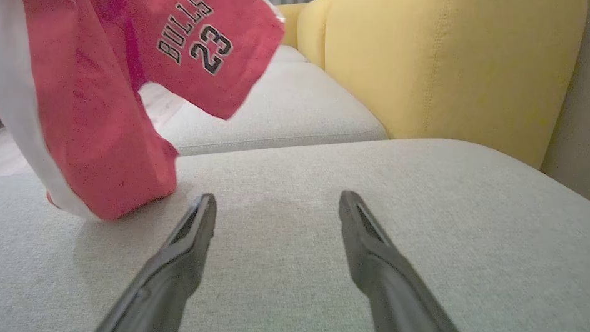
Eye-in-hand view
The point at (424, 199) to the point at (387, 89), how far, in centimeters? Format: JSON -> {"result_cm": 47.9}
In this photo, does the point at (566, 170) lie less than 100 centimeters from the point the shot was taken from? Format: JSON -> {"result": true}
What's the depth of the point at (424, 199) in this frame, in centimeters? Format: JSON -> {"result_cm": 33.4}
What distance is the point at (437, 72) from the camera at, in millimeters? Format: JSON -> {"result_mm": 601}
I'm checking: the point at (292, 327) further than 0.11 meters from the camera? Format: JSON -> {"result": true}
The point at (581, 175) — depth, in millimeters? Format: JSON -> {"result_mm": 614}
